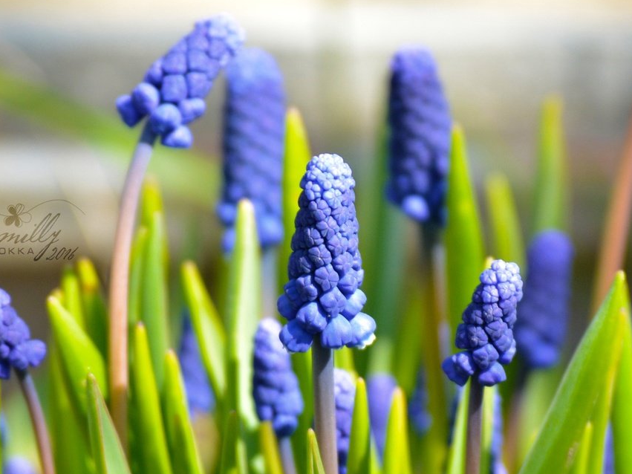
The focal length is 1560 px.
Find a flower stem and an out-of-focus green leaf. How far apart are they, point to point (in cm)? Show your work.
Flower stem: pixel (124, 283), depth ≈ 28.1 cm
Out-of-focus green leaf: pixel (564, 423), depth ≈ 27.2 cm
Offset across the image ≈ 8.1 cm
Depth offset = 28.1 - 27.2 = 0.9 cm
Straight-line distance = sqrt(offset across the image^2 + depth offset^2) = sqrt(8.1^2 + 0.9^2) = 8.1 cm
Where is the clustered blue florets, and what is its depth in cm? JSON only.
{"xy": [253, 145], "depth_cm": 31.4}
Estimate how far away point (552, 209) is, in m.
0.369
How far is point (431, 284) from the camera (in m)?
0.326
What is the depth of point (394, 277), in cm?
38.1
